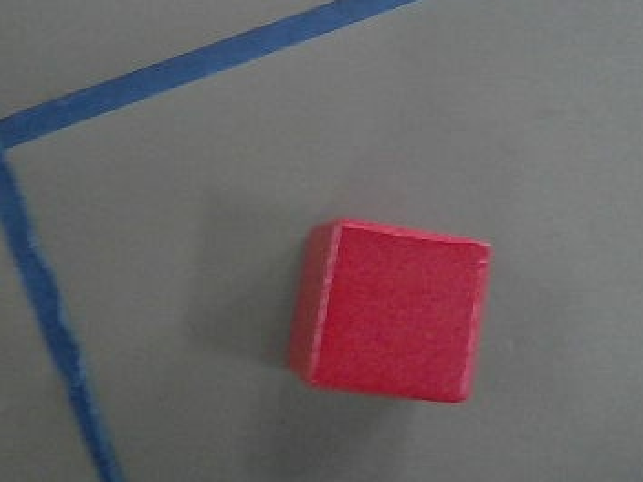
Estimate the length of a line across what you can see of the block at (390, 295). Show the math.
True span ≈ 5.0 cm
Edge pixels: (376, 393), (400, 227)
Span in the image = √((400 - 376)² + (393 - 227)²) = 168 px
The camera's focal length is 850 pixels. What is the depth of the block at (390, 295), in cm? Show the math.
Distance = focal length × true span / span in the image = 850 × 5.0 / 168 = 25.3 cm
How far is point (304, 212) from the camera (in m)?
0.300
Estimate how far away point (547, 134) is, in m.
0.325
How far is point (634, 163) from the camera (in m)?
0.333
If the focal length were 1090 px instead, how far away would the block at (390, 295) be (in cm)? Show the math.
Distance = focal length × true span / span in the image = 1090 × 5.0 / 168 = 32.4 cm
